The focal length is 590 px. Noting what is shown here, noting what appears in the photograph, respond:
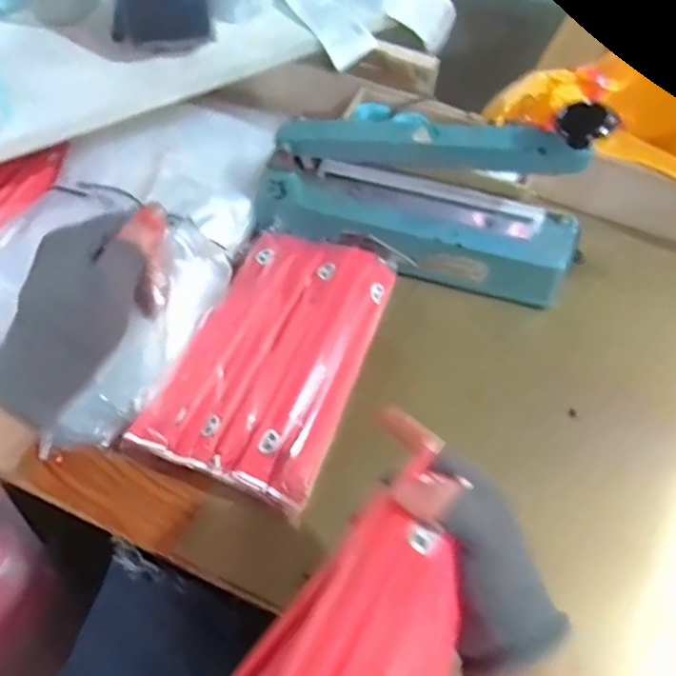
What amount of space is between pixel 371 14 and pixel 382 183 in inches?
7.45

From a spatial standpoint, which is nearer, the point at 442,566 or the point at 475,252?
the point at 442,566

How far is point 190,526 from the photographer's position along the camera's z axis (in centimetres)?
48.8

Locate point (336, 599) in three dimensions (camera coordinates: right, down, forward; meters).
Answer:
(-0.001, 0.133, 0.302)

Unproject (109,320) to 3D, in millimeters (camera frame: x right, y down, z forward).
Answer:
(-128, -10, 332)

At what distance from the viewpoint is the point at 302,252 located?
56.6cm

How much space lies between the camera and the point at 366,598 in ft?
0.977

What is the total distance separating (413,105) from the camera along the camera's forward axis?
624 millimetres

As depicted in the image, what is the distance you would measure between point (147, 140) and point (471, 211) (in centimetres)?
33.0

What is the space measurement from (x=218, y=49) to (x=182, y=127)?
8.5cm

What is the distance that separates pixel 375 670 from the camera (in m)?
0.277

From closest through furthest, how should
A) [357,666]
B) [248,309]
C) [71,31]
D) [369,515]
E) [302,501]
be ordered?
[357,666] < [369,515] < [302,501] < [248,309] < [71,31]

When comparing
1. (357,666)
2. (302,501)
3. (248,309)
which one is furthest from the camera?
(248,309)

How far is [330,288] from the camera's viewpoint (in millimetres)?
539

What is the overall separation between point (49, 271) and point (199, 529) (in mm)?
259

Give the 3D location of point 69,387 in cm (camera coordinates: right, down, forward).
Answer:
(-15.3, 2.8, 33.7)

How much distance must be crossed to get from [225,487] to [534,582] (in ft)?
0.893

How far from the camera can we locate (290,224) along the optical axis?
592 millimetres

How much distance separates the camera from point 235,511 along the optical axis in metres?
0.488

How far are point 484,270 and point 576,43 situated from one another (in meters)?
0.815

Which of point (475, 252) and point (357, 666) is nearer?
point (357, 666)

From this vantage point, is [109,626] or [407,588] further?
[109,626]

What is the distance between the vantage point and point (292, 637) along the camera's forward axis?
0.981ft
